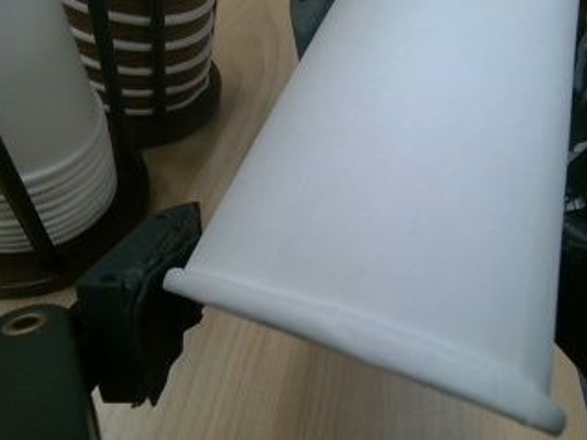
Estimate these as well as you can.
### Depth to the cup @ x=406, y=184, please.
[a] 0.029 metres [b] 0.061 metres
[b] 0.061 metres

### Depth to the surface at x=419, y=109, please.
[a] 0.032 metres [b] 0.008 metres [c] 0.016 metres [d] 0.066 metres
[d] 0.066 metres

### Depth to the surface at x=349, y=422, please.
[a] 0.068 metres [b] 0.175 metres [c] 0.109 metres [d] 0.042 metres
[b] 0.175 metres

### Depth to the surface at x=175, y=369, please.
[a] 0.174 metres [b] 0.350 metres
[a] 0.174 metres

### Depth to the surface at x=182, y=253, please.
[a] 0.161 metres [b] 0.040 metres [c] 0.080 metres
[c] 0.080 metres

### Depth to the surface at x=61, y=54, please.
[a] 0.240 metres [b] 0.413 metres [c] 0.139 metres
[c] 0.139 metres

